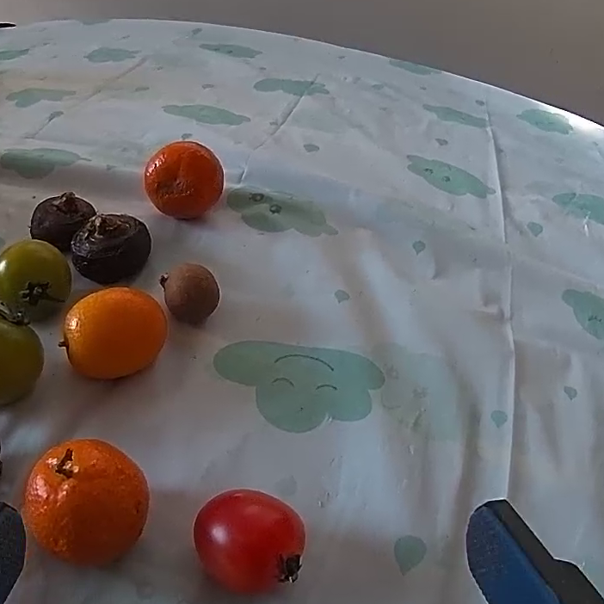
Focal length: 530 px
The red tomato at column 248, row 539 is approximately 3.3 cm in width.
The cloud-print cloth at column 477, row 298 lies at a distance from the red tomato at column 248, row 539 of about 18.3 cm.
